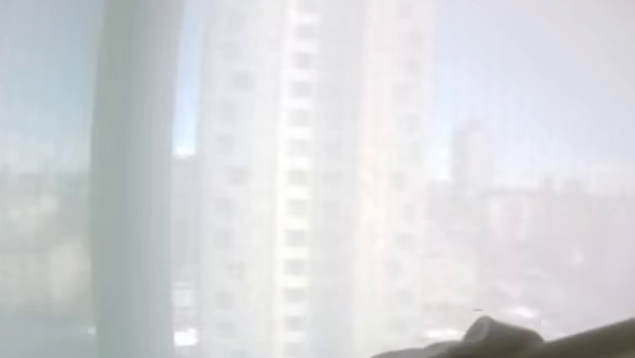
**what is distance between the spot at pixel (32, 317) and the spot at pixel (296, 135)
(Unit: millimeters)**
544 mm

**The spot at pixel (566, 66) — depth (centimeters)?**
89.5 cm

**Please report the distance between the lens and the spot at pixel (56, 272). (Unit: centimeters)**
75.0 cm

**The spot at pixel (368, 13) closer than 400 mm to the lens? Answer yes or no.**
no

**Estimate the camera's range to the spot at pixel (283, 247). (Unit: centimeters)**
81.2 cm

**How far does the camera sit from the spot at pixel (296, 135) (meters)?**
0.815 m

